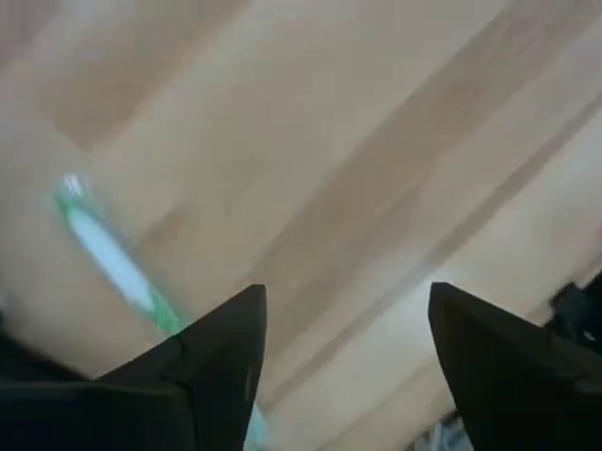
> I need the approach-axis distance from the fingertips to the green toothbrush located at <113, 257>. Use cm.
9.0 cm
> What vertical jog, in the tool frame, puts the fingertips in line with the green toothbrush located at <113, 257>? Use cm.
down 2.8 cm
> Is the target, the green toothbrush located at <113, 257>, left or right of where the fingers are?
left
